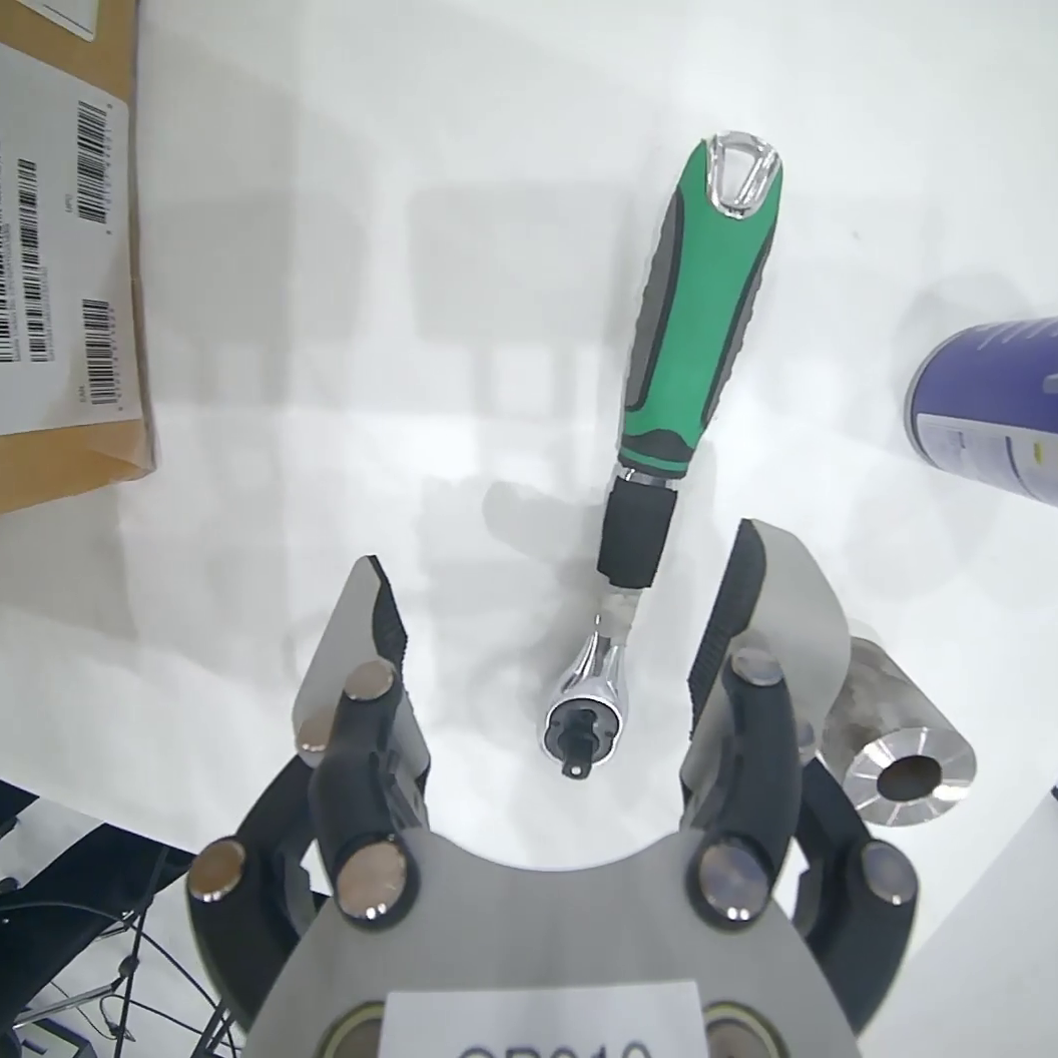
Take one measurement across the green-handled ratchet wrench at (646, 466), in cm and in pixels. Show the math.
Physical span ≈ 19.6 cm
Endpoints: (559, 760), (747, 133)
Apparent span = sqrt((747 - 559)^2 + (760 - 133)^2) = 655 px
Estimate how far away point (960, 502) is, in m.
0.15
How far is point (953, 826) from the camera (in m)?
0.20
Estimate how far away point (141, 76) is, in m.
0.13
